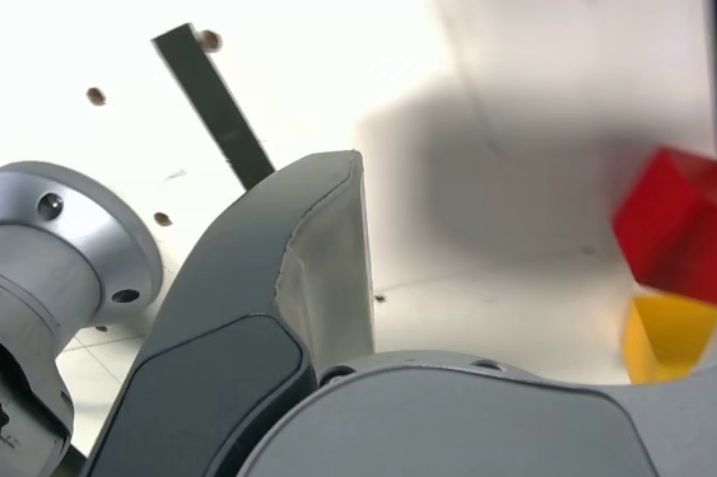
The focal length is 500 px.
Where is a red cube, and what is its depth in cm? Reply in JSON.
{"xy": [689, 223], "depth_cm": 16.0}
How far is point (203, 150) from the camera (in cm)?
22.5
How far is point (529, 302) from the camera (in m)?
0.24
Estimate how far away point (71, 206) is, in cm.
23.8
